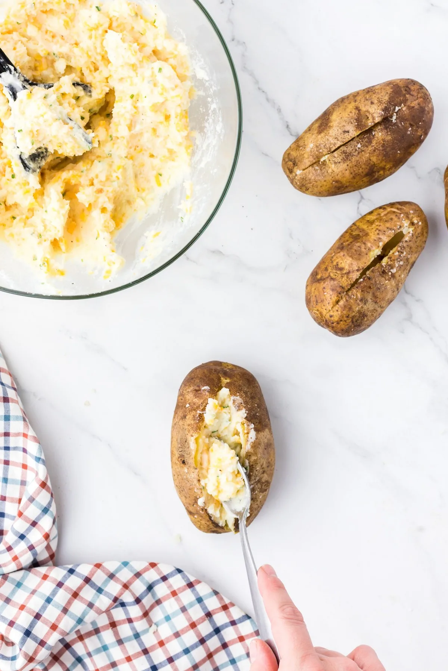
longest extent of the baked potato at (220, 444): 11.5 centimeters.
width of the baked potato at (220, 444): 6.9 centimeters.
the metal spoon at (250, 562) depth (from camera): 58.6 centimeters.
